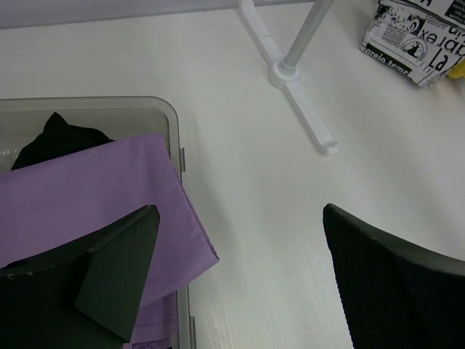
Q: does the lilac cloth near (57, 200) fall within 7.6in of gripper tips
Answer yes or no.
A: no
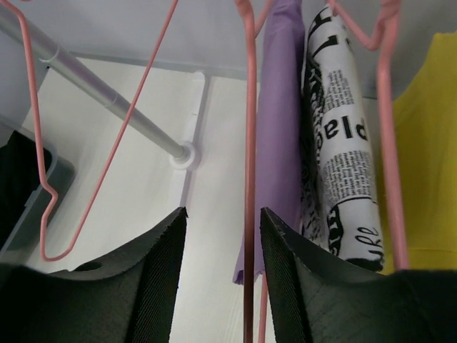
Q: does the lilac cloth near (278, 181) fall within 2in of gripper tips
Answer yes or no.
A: no
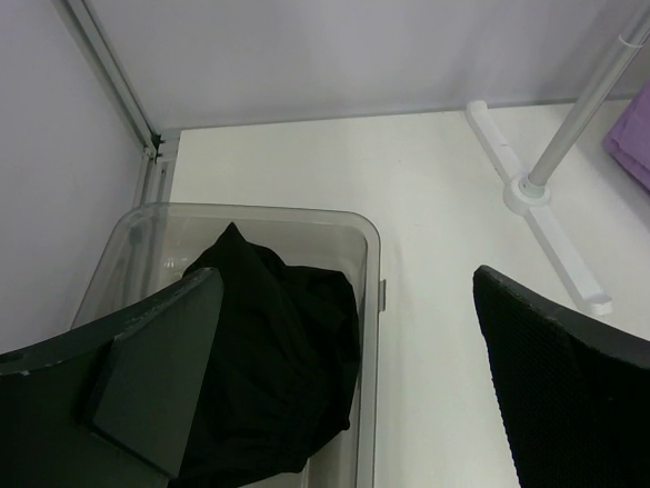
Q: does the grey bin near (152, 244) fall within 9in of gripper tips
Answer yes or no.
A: no
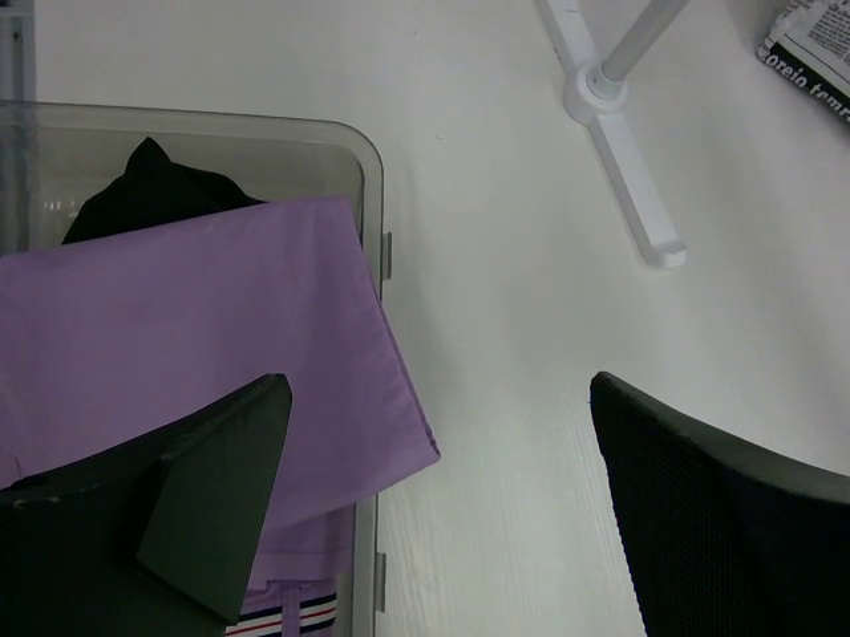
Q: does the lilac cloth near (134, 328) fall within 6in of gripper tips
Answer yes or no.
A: no
